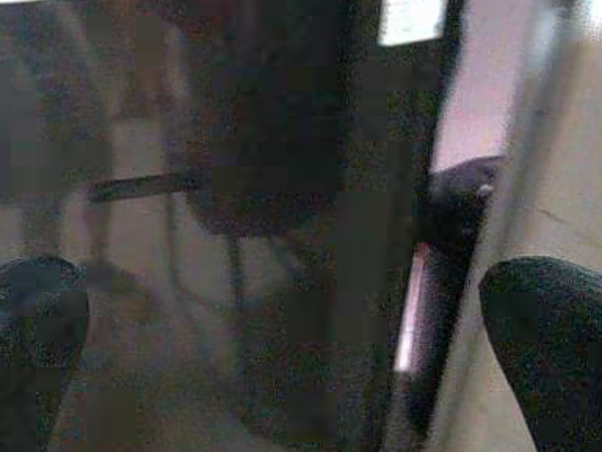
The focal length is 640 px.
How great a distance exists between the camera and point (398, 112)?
594 mm

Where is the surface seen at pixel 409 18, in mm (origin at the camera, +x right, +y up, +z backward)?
(91, 175, -543)

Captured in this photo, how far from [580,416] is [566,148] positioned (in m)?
0.55

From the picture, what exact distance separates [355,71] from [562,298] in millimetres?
478

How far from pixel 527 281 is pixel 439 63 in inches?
20.73

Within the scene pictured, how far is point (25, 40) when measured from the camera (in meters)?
0.40

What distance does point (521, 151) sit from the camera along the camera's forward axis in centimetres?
63.9

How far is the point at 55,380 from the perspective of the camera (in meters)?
0.08

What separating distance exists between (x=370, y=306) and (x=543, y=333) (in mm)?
635

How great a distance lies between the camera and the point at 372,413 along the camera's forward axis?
0.83 meters

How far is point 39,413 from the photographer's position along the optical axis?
0.08 m

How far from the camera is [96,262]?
50.6 centimetres

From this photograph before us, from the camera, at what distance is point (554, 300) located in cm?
8.7

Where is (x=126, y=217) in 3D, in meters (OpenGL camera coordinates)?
(-0.140, 0.007, -0.498)

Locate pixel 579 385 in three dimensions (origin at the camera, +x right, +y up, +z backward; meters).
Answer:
(0.034, -0.020, -0.082)

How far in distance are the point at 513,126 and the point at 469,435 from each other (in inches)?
15.00

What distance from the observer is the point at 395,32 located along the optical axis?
544 mm
